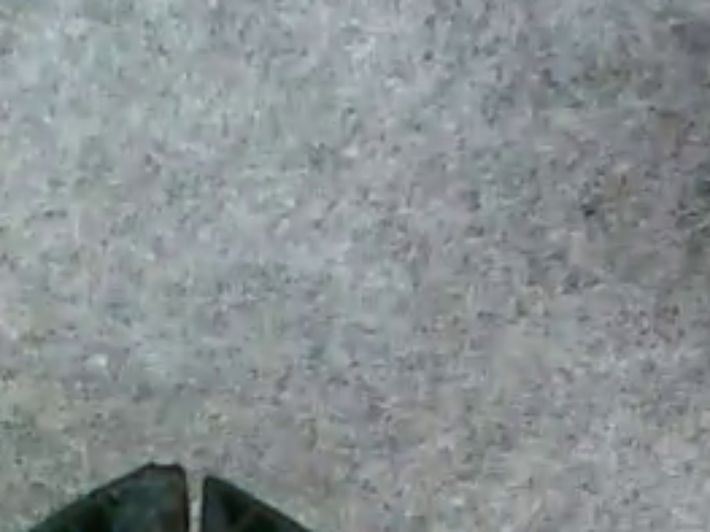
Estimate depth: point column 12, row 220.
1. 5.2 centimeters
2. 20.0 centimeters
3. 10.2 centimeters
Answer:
2. 20.0 centimeters
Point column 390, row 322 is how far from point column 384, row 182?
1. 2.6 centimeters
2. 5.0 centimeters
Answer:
1. 2.6 centimeters
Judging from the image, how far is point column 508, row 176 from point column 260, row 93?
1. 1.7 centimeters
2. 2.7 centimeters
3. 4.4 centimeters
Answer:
3. 4.4 centimeters
